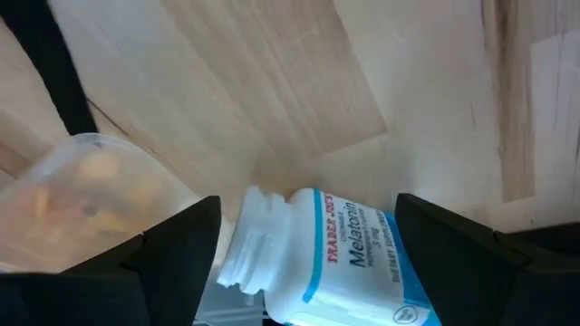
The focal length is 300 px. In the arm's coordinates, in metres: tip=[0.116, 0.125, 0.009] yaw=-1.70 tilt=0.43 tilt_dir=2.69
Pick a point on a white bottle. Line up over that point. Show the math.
White bottle: at (314, 252)
Going straight down, the gripper lands at: (321, 172)
Offset right in the picture ≈ 0.000 m
Offset up in the picture ≈ -0.009 m
Picture right, in the arm's axes = (cos(yaw), sin(yaw)) = (cos(-1.70), sin(-1.70)) = (-0.129, -0.992)
Picture up, in the arm's axes = (-sin(yaw), cos(yaw)) = (0.992, -0.129)
Move = offset right * picture right + offset up * picture up = 0.000 * (-0.129, -0.992) + (-0.009) * (0.992, -0.129) = (-0.009, 0.001) m
Target = tip + move = (0.116, 0.125) + (-0.009, 0.001) = (0.107, 0.126) m
Distance to move = sqrt((-0.009)^2 + 0.001^2) = 0.009 m
Lined up to begin with (within 0.02 m)? 0.009 < 0.02, so yes
